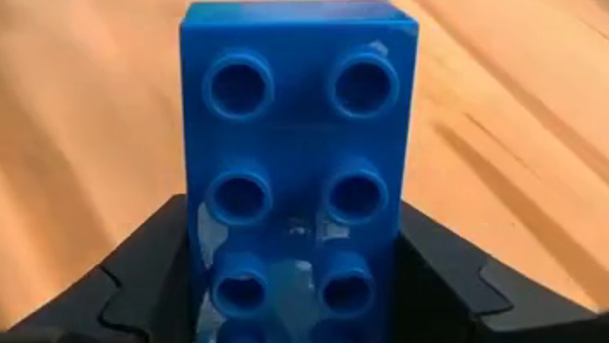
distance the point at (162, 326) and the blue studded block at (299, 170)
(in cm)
3.0 cm
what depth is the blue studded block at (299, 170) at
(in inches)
3.3 in
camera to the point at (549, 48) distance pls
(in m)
0.321 m
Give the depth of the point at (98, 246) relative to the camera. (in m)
0.307 m
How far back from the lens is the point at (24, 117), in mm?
336 mm
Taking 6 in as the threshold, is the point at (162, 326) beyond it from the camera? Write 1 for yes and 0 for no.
0
